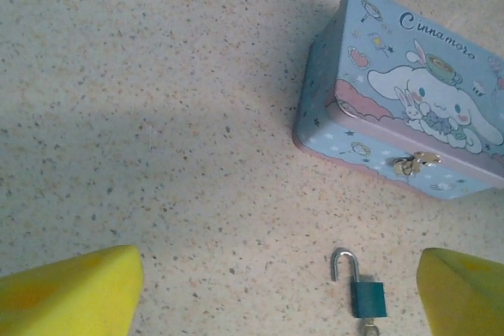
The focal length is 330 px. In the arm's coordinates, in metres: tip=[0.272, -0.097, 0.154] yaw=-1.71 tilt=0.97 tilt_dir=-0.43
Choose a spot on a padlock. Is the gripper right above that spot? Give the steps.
Padlock: pixel (366, 294)
Where the gripper would land: (194, 283)
Offset right in the picture ≈ 0.124 m
Offset up in the picture ≈ -0.005 m
Picture right, in the arm's axes = (cos(yaw), sin(yaw)) = (cos(-1.71), sin(-1.71)) = (-0.139, -0.990)
Picture up, in the arm's axes = (-sin(yaw), cos(yaw)) = (0.990, -0.139)
Move = offset right · picture right + offset up · picture up = 0.124 · (-0.139, -0.990) + (-0.005) · (0.990, -0.139) = (-0.022, -0.122) m
New position = tip + move = (0.272, -0.097) + (-0.022, -0.122) = (0.250, -0.219) m
Length of the move = √((-0.022)² + (-0.122)²) = 0.124 m
Lined up (within 0.02 m)? 0.124 ≥ 0.02, so no
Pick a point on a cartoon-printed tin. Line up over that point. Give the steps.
Cartoon-printed tin: pixel (406, 103)
Where the gripper would land: (194, 283)
Offset right in the picture ≈ 0.127 m
Offset up in the picture ≈ 0.120 m
Picture right, in the arm's axes = (cos(yaw), sin(yaw)) = (cos(-1.71), sin(-1.71)) = (-0.139, -0.990)
Picture up, in the arm's axes = (-sin(yaw), cos(yaw)) = (0.990, -0.139)
Move = offset right · picture right + offset up · picture up = 0.127 · (-0.139, -0.990) + 0.120 · (0.990, -0.139) = (0.101, -0.142) m
New position = tip + move = (0.272, -0.097) + (0.101, -0.142) = (0.373, -0.239) m
Length of the move = √(0.101² + (-0.142)²) = 0.174 m
Already lined up (within 0.02 m)? 0.174 ≥ 0.02, so no
